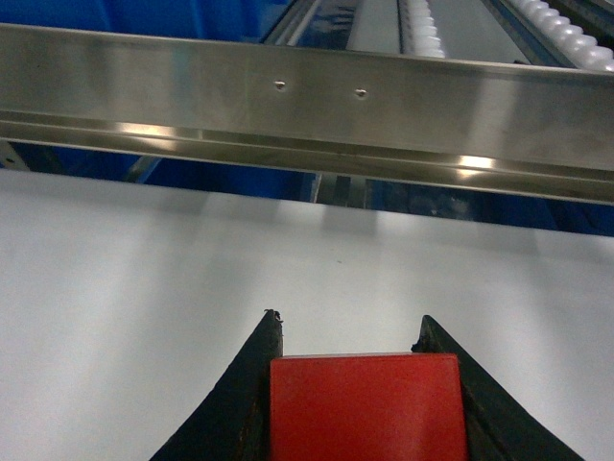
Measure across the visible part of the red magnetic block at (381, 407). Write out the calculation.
Actual size: about 3.6 cm
Endpoints: (271, 407), (462, 407)
Size in the image = 462 - 271 = 191 px
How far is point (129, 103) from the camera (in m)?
0.29
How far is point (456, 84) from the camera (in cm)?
25.7
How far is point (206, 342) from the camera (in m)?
0.33
